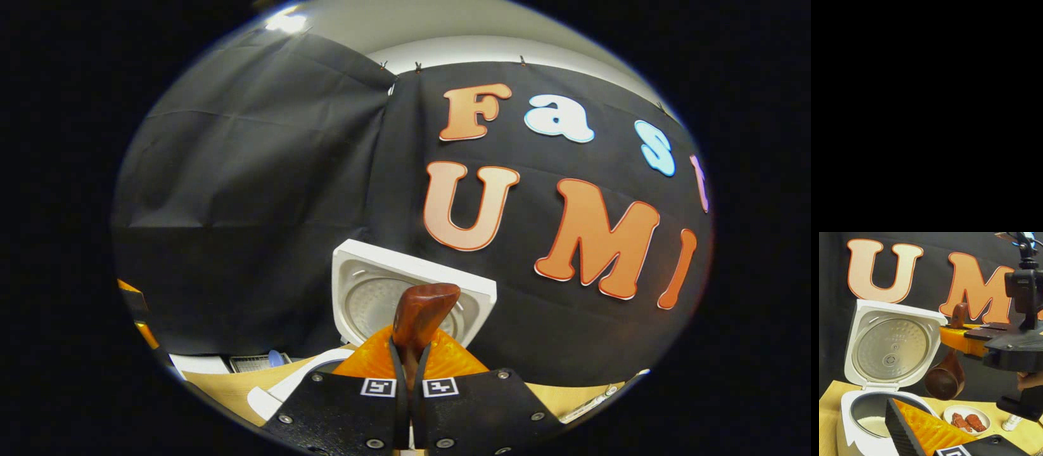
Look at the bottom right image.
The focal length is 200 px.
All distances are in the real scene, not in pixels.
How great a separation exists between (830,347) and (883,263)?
522 mm

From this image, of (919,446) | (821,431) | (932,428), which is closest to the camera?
(919,446)

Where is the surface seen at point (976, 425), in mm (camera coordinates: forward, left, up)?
(698, -210, -343)

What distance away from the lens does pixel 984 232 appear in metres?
0.773

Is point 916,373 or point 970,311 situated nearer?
point 916,373

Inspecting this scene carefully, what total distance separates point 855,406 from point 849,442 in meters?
0.140

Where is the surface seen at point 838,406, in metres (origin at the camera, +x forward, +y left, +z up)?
(0.611, 0.302, -0.259)

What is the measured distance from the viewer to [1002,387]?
0.992 m

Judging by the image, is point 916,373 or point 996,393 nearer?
point 916,373

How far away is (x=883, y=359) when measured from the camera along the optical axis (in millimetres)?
480

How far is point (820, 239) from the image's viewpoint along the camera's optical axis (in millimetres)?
680

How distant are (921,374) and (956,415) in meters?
0.348

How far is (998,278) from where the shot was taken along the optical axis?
822mm

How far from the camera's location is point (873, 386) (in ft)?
1.655

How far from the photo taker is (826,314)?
2.644 ft

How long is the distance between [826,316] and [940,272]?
56.8 cm

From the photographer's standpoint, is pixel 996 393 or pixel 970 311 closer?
pixel 970 311

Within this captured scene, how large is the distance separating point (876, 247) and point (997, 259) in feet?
1.833

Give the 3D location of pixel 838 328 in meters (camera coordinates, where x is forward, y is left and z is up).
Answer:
(0.835, 0.424, 0.079)

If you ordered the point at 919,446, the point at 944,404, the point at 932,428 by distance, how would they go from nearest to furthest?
the point at 919,446, the point at 932,428, the point at 944,404

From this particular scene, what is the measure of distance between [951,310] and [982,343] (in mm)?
559

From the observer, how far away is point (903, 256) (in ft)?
2.458

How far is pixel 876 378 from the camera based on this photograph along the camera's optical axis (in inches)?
19.68
